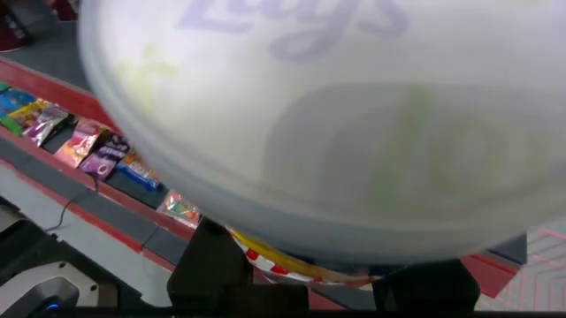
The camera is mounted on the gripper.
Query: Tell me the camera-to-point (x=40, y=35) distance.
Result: About 57.8 centimeters from the camera.
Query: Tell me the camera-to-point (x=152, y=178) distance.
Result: About 81.1 centimeters from the camera.
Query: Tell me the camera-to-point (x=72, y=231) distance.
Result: About 128.0 centimeters from the camera.
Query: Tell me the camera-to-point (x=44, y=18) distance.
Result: About 62.2 centimeters from the camera.
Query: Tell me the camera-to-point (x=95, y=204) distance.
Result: About 128.7 centimeters from the camera.
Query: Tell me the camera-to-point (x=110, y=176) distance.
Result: About 86.2 centimeters from the camera.
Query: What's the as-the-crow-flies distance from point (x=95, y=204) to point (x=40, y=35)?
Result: approx 90.4 centimeters
